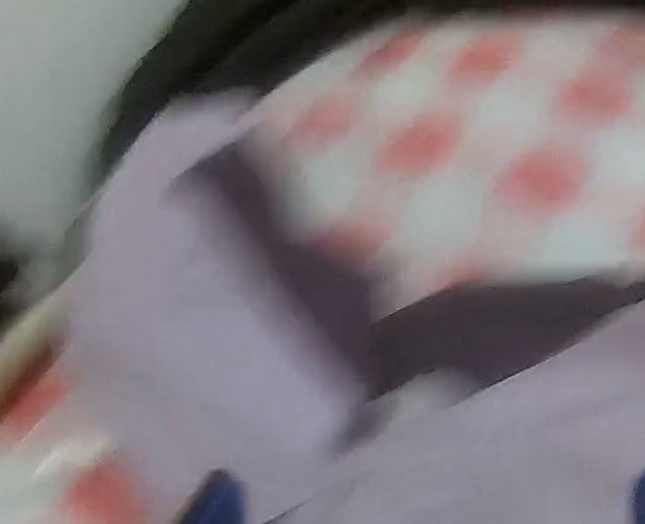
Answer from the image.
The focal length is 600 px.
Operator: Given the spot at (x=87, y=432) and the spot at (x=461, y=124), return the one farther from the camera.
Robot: The spot at (x=461, y=124)
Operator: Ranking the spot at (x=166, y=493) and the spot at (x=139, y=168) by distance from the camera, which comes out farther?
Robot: The spot at (x=139, y=168)
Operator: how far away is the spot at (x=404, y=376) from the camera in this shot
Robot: About 33.0 cm
